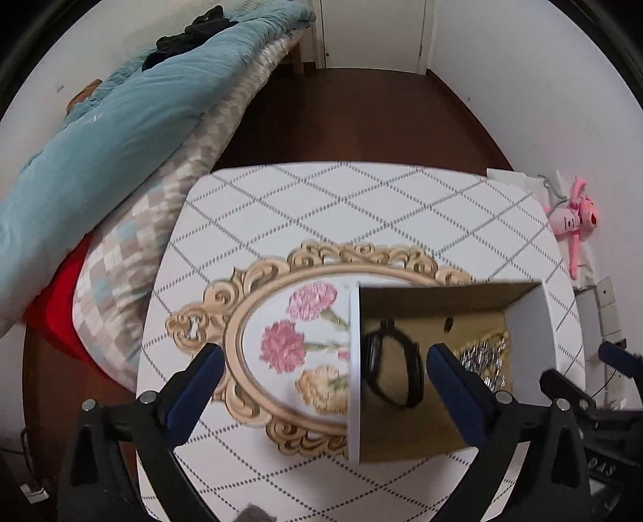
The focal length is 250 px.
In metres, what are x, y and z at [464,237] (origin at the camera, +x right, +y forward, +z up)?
(0.167, 0.257, 0.042)

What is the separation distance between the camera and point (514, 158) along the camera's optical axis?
0.794 metres

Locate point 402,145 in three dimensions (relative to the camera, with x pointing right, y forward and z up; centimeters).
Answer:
(36.8, 100.5, 59.5)

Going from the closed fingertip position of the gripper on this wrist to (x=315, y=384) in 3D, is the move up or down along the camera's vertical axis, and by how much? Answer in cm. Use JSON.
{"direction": "down", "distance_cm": 6.3}

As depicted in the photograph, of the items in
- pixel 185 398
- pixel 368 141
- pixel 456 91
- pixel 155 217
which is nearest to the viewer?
pixel 185 398

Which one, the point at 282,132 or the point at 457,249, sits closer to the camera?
the point at 457,249

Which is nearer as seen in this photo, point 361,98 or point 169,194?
point 169,194

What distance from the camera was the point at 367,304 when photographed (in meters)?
0.190

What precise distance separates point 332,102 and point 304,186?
4.204 feet

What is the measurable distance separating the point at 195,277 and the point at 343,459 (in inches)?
9.46

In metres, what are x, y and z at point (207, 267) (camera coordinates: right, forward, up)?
(-0.132, 0.256, 0.006)

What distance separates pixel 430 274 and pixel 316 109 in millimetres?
1323

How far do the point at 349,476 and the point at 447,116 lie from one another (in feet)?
5.523

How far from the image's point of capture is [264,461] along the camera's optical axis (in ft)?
0.554

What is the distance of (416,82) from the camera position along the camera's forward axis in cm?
140.3

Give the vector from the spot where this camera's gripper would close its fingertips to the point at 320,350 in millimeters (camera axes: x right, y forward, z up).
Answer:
(-3, 84, -35)

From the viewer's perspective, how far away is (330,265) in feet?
0.819

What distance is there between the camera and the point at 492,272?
0.237 m

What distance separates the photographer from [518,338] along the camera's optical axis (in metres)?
0.184

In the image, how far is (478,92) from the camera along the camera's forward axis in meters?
0.909

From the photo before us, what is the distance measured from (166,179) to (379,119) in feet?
3.860

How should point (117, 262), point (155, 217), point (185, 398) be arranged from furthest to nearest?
point (155, 217)
point (117, 262)
point (185, 398)

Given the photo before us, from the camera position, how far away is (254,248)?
26.3 centimetres

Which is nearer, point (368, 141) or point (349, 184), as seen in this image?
point (349, 184)

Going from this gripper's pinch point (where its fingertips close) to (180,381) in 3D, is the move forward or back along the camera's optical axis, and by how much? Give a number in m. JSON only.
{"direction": "back", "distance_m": 0.057}

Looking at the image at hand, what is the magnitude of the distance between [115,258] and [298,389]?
0.290 m

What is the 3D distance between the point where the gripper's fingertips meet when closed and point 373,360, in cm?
6.7
